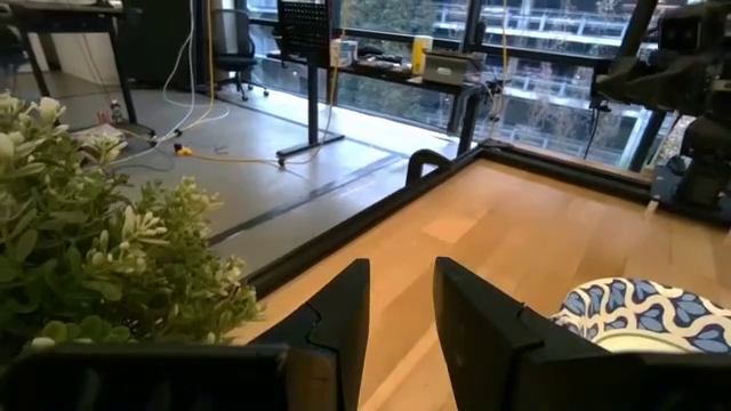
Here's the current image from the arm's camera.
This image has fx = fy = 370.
Operator: sideways move needed to align with the green potted plant?
(1) 11 centimetres right
(2) 11 centimetres left
Robot: (2)
Operator: Does the hand have to go higher or lower in its camera image to point at the green potted plant?
(1) down
(2) up
Robot: (1)
Operator: How far does the TCP still need to travel forward to reach the level of the green potted plant?
(1) 7 centimetres
(2) 2 centimetres
(3) 3 centimetres
Robot: (3)
